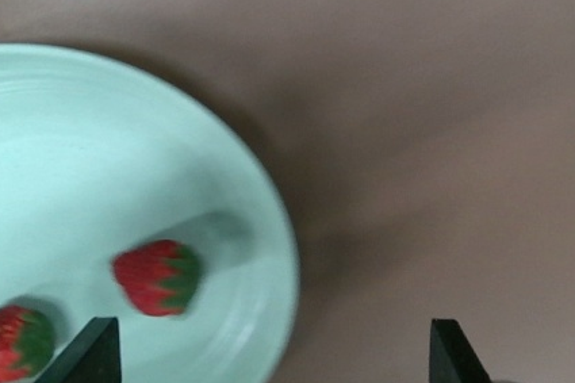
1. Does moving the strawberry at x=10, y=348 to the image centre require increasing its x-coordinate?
yes
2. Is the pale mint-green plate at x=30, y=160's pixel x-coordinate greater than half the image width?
no
